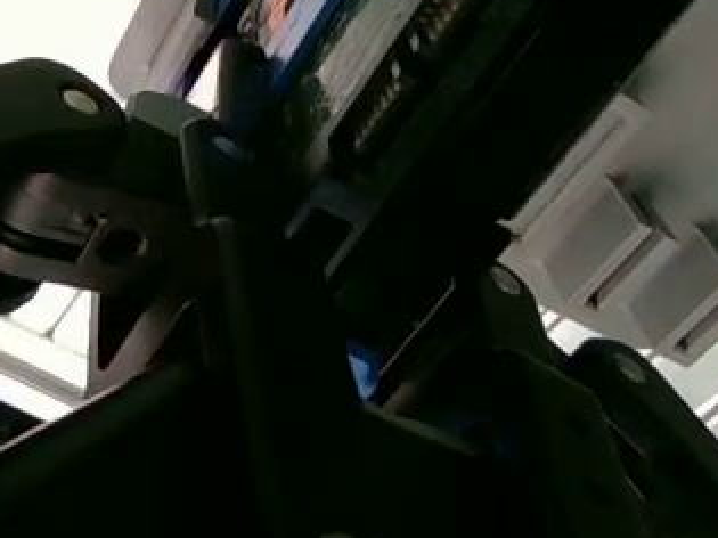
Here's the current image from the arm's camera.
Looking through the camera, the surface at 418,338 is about 0.13 m away.
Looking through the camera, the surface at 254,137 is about 0.13 m away.
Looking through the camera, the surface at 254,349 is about 0.08 m away.
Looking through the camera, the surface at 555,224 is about 0.28 m away.
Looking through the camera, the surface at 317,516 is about 0.07 m away.
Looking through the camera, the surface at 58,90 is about 0.11 m away.
